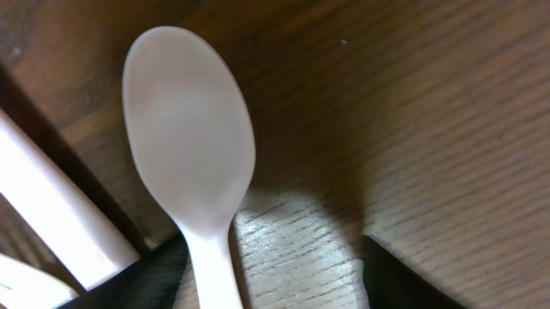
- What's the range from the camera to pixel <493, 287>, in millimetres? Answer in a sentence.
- Looking through the camera, pixel <493, 287> is about 107 millimetres away.
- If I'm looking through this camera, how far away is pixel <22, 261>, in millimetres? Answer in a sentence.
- Pixel <22, 261> lies at roughly 98 millimetres from the camera.
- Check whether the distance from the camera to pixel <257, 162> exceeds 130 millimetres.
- no
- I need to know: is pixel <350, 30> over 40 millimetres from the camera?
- yes
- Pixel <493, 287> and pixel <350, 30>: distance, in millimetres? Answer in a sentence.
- The real-world distance between pixel <493, 287> and pixel <350, 30> is approximately 113 millimetres.
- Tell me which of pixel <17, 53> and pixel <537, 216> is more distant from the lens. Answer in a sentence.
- Between pixel <17, 53> and pixel <537, 216>, the object deeper in the scene is pixel <537, 216>.
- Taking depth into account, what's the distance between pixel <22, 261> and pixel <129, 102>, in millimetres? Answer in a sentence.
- The actual distance between pixel <22, 261> and pixel <129, 102> is close to 75 millimetres.
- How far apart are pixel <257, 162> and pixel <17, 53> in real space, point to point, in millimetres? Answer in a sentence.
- A straight line from pixel <257, 162> to pixel <17, 53> would be 70 millimetres long.
